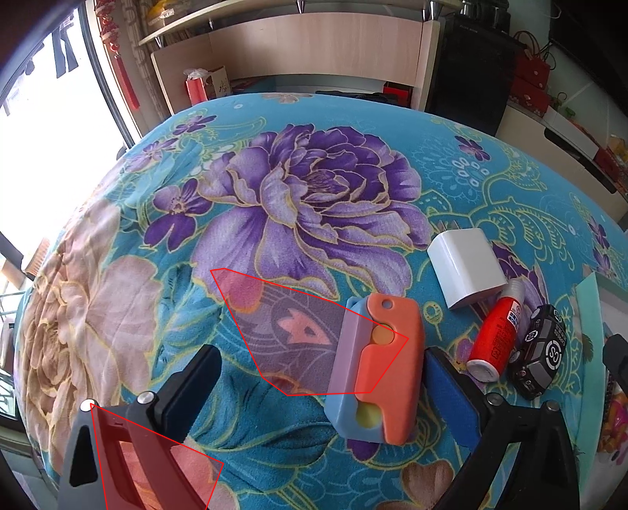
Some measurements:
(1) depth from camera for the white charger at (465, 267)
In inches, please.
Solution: 4.7 inches
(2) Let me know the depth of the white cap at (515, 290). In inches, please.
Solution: 4.7 inches
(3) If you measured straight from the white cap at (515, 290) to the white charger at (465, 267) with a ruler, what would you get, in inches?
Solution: 1.9 inches
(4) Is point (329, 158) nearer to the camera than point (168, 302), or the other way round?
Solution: point (168, 302)
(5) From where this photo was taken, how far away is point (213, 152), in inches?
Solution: 8.4 inches
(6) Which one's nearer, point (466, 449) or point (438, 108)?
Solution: point (466, 449)
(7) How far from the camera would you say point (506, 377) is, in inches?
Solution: 4.2 inches
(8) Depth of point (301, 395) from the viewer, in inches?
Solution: 4.3 inches
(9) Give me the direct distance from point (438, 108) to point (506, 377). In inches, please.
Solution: 47.2 inches
